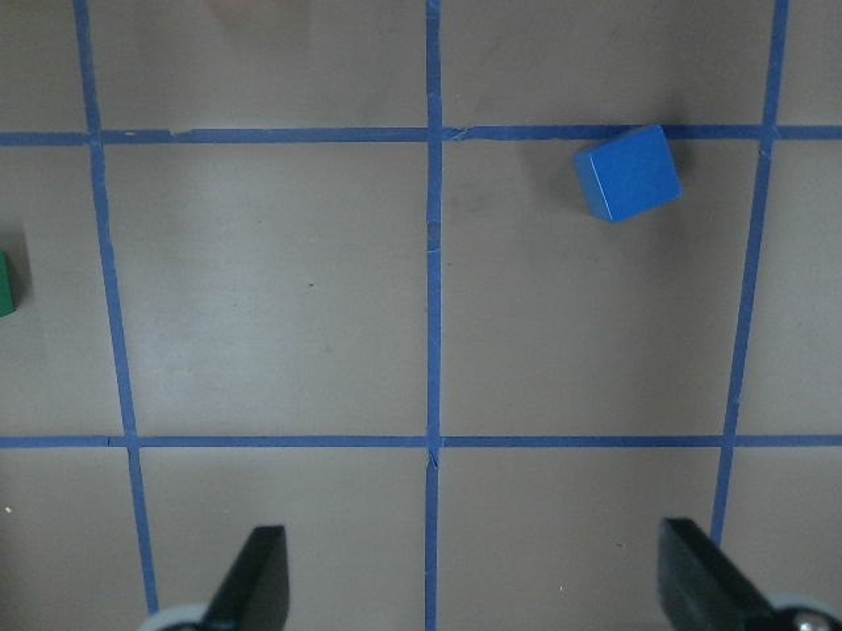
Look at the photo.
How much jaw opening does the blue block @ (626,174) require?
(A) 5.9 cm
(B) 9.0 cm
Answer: (A)
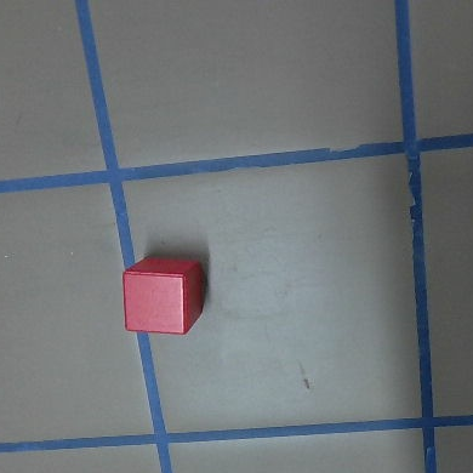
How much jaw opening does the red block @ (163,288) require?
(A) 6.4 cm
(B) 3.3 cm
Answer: (A)
